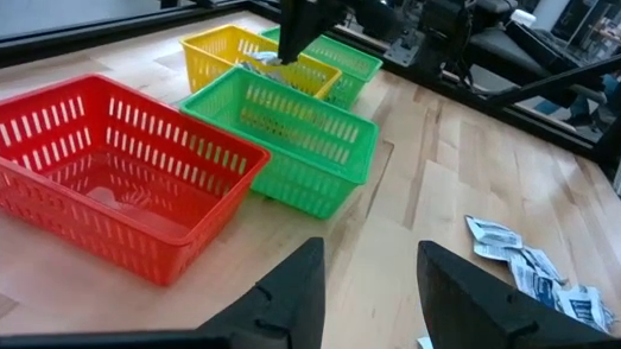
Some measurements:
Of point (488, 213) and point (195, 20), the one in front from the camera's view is point (488, 213).
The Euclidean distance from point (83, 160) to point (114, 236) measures 0.12 m.
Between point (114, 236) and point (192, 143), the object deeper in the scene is point (192, 143).
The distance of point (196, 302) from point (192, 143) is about 0.13 m.
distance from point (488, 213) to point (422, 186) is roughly 0.08 m
